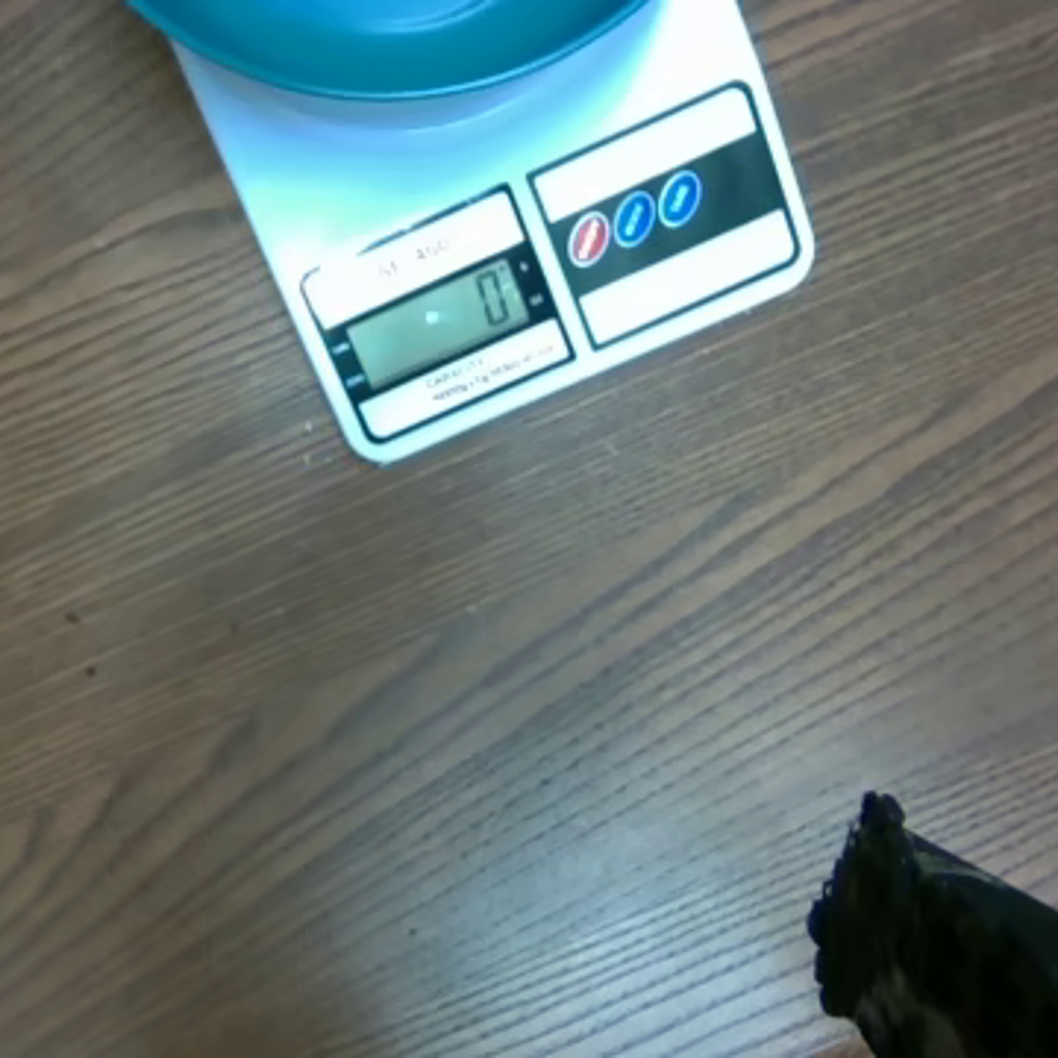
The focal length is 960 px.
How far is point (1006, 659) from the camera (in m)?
0.31
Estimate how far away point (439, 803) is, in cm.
32.4
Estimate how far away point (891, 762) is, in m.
0.32
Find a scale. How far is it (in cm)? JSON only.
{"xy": [512, 230], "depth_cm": 28.1}
